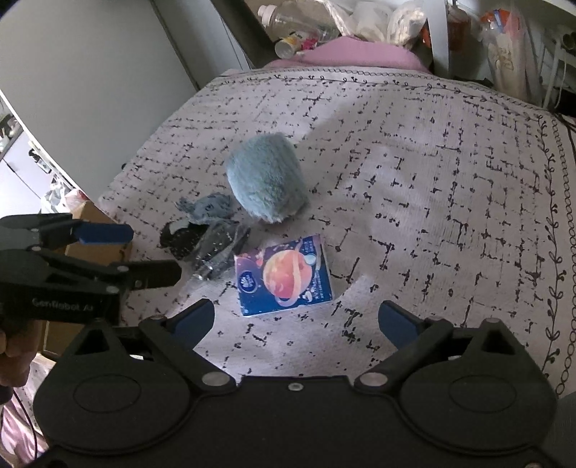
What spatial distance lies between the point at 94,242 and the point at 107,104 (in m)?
1.33

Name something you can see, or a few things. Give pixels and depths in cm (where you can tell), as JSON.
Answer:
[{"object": "cardboard box", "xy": [90, 248]}, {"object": "fluffy blue plush", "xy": [266, 179], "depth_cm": 22.6}, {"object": "orange planet", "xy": [284, 275], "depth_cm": 19.9}]

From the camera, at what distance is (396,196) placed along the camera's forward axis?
237 mm

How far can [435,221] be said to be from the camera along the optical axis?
0.21 metres

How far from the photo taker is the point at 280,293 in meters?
0.20

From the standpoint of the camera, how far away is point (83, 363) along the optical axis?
49mm

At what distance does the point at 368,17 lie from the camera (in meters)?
0.47

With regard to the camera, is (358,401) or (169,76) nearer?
(358,401)

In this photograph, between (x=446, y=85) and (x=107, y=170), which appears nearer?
(x=446, y=85)

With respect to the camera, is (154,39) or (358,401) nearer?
(358,401)

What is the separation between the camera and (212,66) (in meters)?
1.21

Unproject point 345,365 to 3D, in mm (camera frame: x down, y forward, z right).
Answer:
(92, 176, 36)

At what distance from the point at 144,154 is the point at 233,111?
0.649 feet

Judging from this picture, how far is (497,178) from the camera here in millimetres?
218

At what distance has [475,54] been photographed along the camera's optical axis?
1.790 ft

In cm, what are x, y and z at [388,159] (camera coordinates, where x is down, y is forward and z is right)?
(-8.3, 26.7, 9.9)

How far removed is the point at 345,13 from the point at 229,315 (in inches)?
26.67

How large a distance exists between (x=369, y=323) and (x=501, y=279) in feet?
0.39
